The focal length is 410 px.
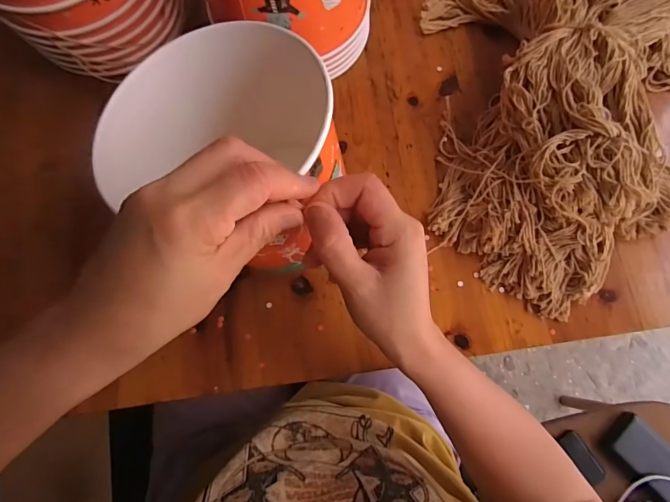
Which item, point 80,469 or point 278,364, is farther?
point 80,469

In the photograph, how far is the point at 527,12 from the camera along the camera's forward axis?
1.352ft

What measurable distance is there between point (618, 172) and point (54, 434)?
803mm

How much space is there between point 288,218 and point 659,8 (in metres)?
0.406

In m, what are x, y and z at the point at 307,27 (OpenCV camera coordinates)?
(-0.022, -0.200, 0.371)

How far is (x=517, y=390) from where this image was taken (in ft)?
3.224

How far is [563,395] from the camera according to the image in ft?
3.172

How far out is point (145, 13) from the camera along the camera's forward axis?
42.5 centimetres

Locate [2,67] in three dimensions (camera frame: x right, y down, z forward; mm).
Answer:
(-343, -191, 467)

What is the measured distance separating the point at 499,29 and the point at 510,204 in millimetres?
222

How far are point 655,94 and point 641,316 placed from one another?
0.786 ft

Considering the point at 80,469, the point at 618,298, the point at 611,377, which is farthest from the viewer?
the point at 611,377

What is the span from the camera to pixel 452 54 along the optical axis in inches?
17.33

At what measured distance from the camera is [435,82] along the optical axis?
1.414ft

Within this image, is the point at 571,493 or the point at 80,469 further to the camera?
the point at 80,469

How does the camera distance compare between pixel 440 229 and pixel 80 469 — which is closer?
pixel 440 229

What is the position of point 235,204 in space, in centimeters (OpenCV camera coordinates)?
(-4.6, -2.2, 20.1)

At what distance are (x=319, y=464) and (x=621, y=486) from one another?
0.505 meters

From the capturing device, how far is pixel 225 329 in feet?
1.277

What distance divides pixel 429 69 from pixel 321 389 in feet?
1.298

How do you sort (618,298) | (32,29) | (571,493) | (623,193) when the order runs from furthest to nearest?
(32,29) > (618,298) > (623,193) > (571,493)

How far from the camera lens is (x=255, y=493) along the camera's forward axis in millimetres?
297

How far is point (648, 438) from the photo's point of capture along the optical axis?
1.886ft
